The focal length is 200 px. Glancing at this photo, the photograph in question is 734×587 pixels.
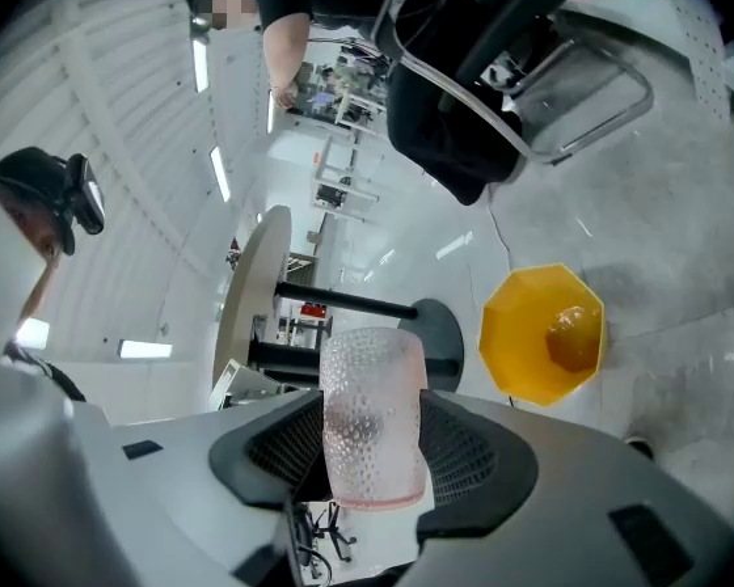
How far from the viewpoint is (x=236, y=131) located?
3438mm

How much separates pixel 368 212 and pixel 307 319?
2842mm

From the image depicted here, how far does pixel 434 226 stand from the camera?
1.105 metres

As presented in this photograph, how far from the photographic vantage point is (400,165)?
1.835 m

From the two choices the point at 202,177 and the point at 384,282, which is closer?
the point at 384,282

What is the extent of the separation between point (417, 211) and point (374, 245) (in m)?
0.872

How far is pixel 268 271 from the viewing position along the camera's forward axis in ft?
1.712

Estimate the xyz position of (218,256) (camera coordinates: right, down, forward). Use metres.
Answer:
(-3.888, -0.984, 4.468)

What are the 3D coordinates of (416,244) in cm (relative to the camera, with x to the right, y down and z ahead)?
(32.9, -33.1, 128.9)

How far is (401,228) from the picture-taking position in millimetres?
1547

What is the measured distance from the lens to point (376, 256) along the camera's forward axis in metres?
2.017

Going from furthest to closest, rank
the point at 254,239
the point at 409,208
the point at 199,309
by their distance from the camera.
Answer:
1. the point at 199,309
2. the point at 409,208
3. the point at 254,239

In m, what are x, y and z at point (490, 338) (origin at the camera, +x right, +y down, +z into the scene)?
(0.255, 0.093, 0.363)

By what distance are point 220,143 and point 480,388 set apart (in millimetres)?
5566

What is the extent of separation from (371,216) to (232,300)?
2.440 m

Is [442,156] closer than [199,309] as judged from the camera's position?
Yes

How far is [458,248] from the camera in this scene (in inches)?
34.86

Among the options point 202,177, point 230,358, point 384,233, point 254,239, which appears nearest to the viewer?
point 230,358

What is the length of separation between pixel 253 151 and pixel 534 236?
6806 millimetres

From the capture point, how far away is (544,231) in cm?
48.6

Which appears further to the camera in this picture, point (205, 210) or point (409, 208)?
point (205, 210)

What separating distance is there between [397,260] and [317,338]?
11.600 ft

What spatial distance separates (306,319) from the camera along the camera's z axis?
445.9cm
